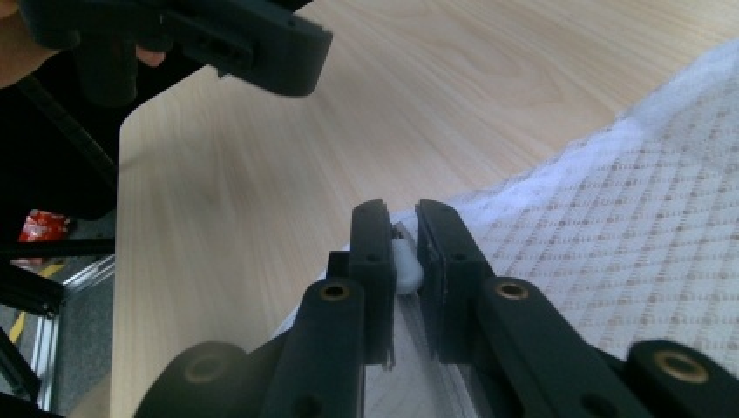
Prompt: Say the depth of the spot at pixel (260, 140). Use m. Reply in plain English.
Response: The distance from the camera to the spot at pixel (260, 140) is 0.244 metres.

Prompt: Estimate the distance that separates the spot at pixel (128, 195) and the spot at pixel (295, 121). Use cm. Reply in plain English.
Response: distance from the spot at pixel (128, 195) to the spot at pixel (295, 121) is roughly 12.9 centimetres

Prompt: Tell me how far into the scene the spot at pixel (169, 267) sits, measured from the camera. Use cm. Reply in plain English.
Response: The distance between the lens and the spot at pixel (169, 267) is 20.8 centimetres.

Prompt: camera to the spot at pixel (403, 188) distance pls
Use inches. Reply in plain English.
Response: From where the picture was taken, the spot at pixel (403, 188) is about 7.2 inches away.

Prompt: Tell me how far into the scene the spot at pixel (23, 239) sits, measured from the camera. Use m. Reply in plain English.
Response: Relative to the camera, the spot at pixel (23, 239) sits at a depth of 1.277 metres.

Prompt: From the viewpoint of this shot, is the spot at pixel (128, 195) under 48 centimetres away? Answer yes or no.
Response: Yes.

